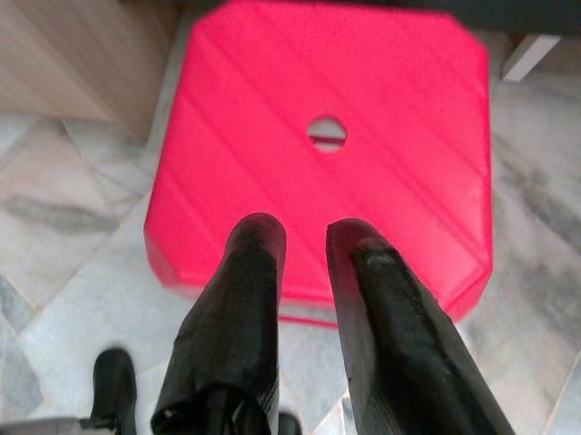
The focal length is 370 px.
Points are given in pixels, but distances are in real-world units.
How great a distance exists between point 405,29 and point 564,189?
0.589m

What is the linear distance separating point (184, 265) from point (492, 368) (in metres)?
0.581

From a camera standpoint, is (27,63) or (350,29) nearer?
(350,29)

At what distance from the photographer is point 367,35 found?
0.303 metres

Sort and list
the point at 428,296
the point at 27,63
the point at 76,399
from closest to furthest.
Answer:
the point at 428,296, the point at 27,63, the point at 76,399

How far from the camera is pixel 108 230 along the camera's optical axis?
0.696 meters

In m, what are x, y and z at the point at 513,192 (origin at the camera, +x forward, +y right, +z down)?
(0.695, 0.431, -0.037)

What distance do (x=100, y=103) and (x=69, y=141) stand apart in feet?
0.671

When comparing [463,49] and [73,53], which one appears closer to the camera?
[463,49]

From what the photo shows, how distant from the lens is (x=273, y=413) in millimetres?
63

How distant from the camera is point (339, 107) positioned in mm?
285

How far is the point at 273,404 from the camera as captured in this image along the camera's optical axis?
6.3 centimetres

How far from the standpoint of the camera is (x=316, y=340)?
0.625 meters

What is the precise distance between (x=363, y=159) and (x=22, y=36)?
0.453 m

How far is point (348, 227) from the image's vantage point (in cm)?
8.6

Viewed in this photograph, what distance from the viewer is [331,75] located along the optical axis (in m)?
0.293

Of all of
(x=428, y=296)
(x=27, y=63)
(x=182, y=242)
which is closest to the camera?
(x=428, y=296)

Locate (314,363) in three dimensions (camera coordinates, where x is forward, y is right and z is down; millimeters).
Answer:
(615, 44, 258)

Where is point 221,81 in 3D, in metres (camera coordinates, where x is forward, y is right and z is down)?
(0.300, -0.055, -0.107)

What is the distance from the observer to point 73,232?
2.296ft

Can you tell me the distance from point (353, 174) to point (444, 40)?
0.465 ft

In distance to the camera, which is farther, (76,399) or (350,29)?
(76,399)

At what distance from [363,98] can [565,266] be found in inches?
23.57
